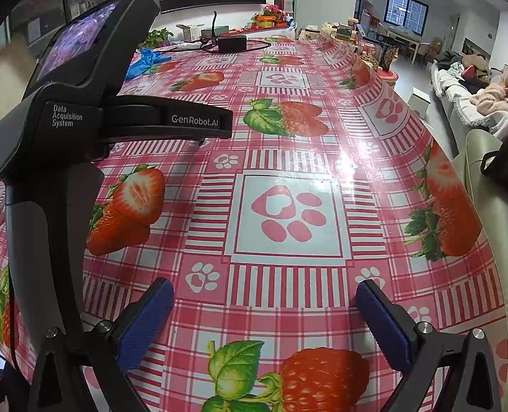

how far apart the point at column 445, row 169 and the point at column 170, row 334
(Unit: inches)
Close to 8.0 in.
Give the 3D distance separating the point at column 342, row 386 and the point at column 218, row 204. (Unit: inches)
It comes to 5.1 in.
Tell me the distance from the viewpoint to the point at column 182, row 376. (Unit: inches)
Around 3.0 in.
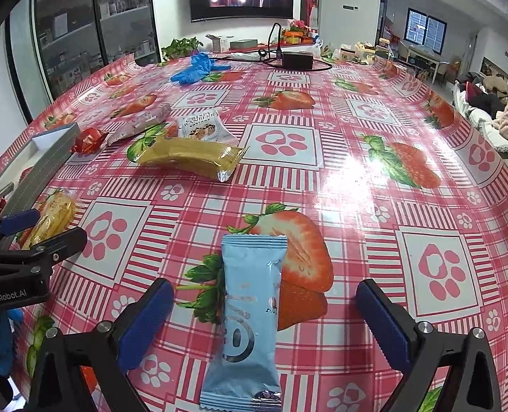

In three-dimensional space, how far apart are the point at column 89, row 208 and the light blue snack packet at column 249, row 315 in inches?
About 6.5 in.
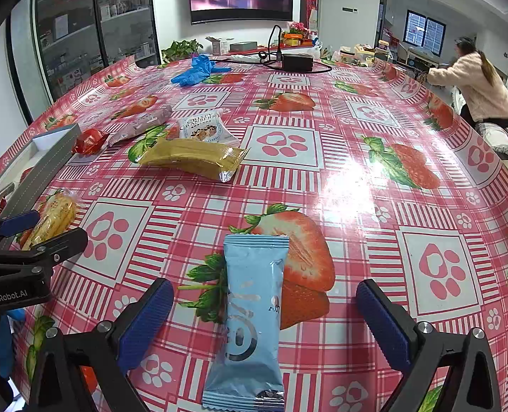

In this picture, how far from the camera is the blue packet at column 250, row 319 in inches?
3.3 in.
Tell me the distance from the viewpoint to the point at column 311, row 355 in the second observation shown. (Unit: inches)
Somewhere near 3.3 in.
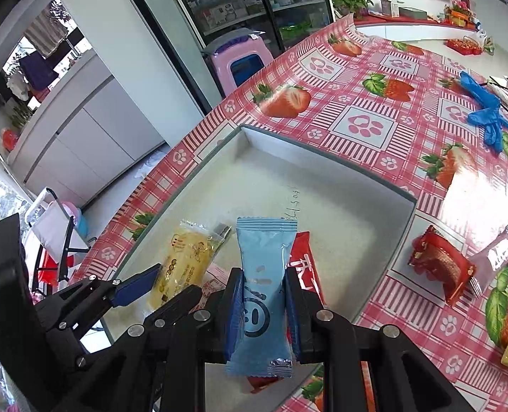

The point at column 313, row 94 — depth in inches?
The camera is 11.4 in from the point at column 313, row 94.
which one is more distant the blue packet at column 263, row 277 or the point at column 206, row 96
The point at column 206, row 96, it's more distant.
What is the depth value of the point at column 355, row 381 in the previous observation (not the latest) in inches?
Approximately 2.8 in.
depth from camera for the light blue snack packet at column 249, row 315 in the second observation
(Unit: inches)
It's about 3.4 in away.
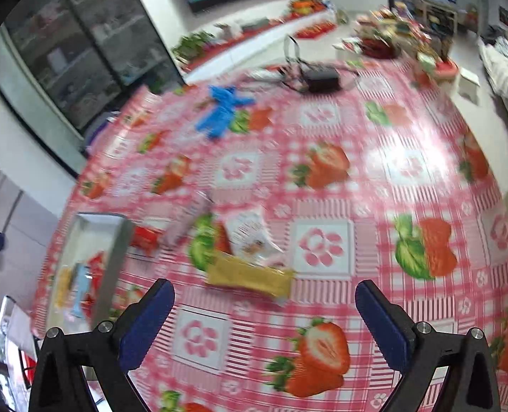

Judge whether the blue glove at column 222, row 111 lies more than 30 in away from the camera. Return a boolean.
False
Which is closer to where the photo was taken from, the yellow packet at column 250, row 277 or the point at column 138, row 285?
The yellow packet at column 250, row 277 is closest.
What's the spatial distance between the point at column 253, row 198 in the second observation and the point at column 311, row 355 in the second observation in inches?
Just about 4.1 in.
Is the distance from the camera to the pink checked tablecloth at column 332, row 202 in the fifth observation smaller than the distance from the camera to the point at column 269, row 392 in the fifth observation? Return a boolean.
False
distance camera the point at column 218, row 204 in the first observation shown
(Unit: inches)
Somewhere near 5.6 in.
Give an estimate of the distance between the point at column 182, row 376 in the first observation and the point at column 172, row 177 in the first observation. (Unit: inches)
Somewhere around 5.3 in.
